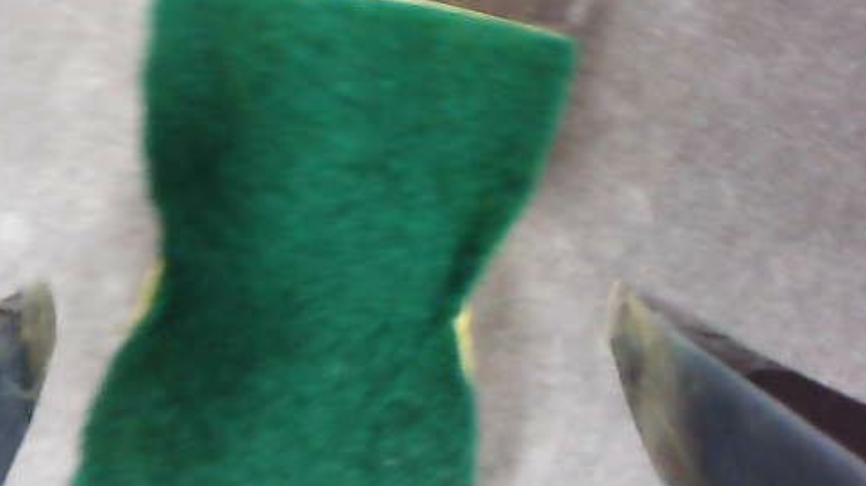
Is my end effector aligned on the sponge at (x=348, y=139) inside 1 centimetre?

No

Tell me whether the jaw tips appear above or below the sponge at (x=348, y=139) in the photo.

Below

